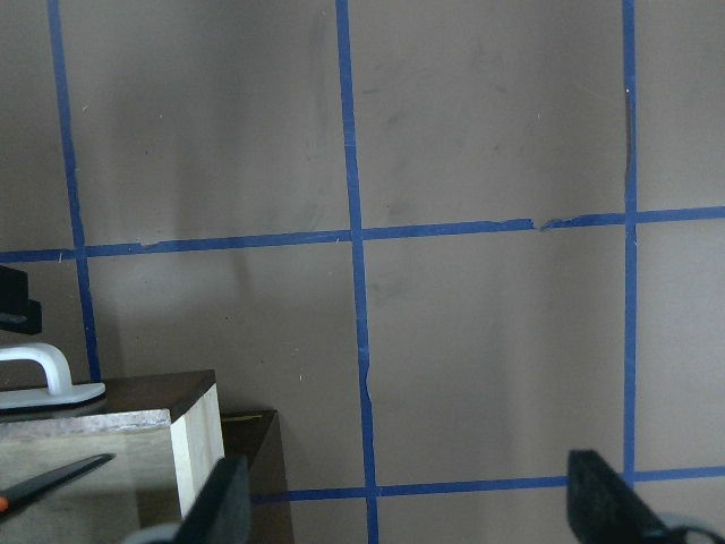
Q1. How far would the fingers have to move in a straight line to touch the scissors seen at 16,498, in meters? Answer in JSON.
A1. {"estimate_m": 0.218}

